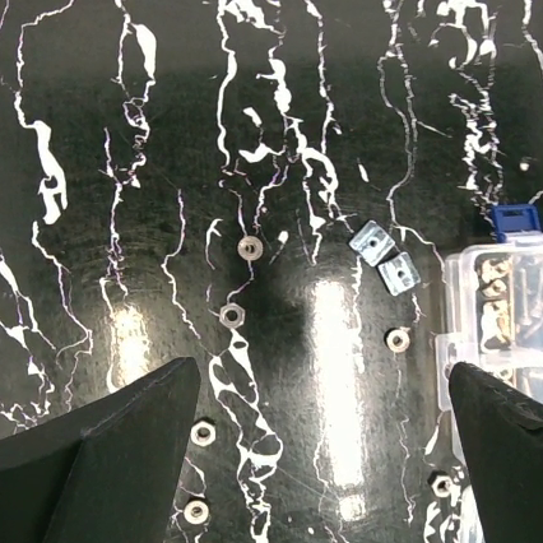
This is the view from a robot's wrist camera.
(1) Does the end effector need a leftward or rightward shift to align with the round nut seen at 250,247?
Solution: Left.
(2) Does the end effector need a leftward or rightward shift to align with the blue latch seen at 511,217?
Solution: Right.
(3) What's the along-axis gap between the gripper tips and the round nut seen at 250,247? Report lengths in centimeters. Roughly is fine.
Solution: 12 cm.
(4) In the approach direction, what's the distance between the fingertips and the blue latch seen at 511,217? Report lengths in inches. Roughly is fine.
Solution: 6 in.
